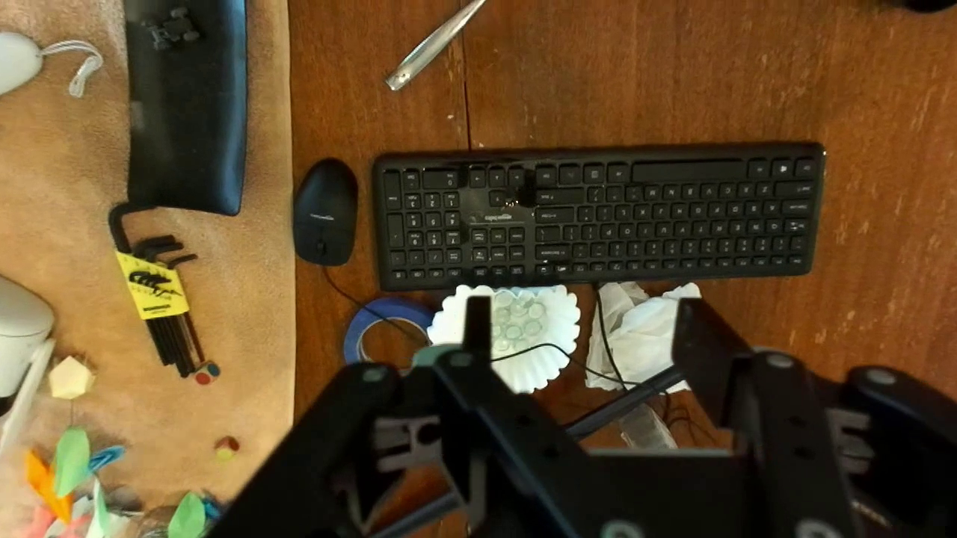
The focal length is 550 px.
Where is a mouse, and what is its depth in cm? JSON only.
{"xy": [326, 214], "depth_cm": 53.0}
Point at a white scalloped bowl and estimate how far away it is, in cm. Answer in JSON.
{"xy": [537, 356], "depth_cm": 57.3}
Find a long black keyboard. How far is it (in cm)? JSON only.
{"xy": [598, 214], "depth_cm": 54.9}
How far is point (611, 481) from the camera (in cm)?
7.8
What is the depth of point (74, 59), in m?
0.49
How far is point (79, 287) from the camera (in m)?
0.56
